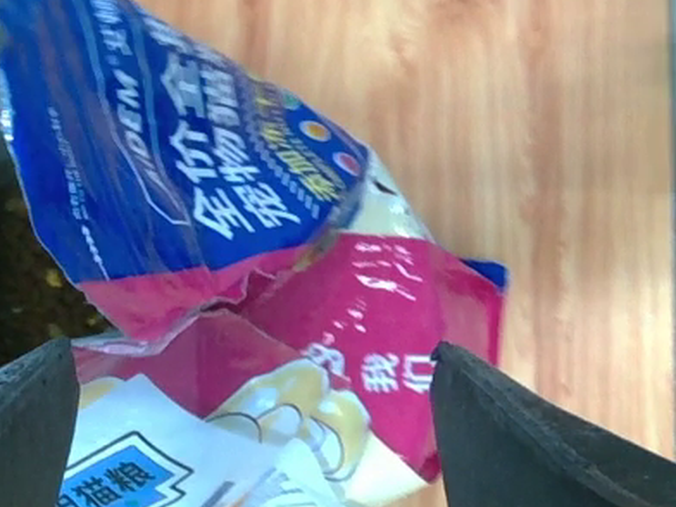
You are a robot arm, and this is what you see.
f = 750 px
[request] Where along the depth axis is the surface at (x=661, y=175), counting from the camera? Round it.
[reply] 43 centimeters
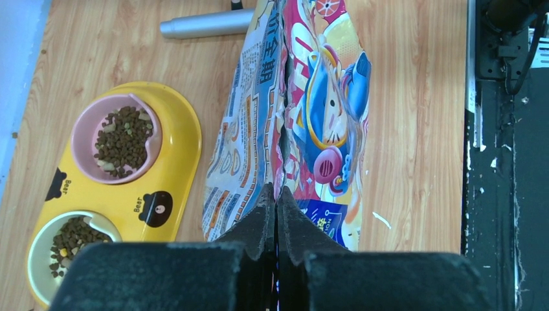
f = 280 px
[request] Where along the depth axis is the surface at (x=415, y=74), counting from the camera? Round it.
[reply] 43 centimeters
